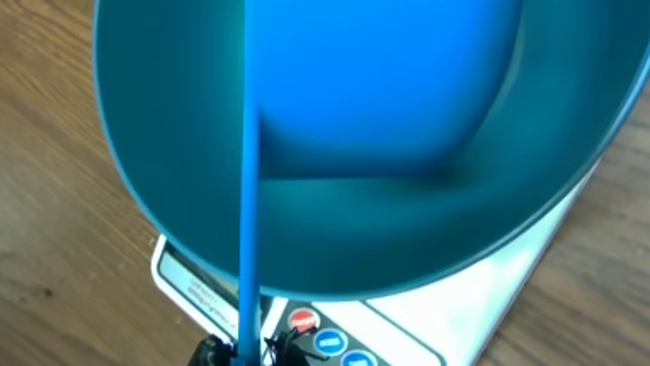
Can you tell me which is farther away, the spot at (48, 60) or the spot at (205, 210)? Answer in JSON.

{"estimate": "spot at (48, 60)"}

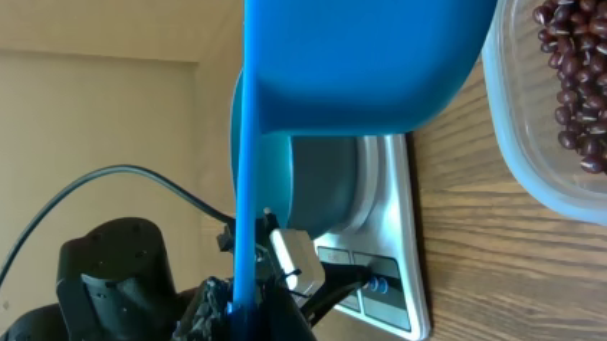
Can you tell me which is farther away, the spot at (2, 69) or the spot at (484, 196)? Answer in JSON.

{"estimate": "spot at (2, 69)"}

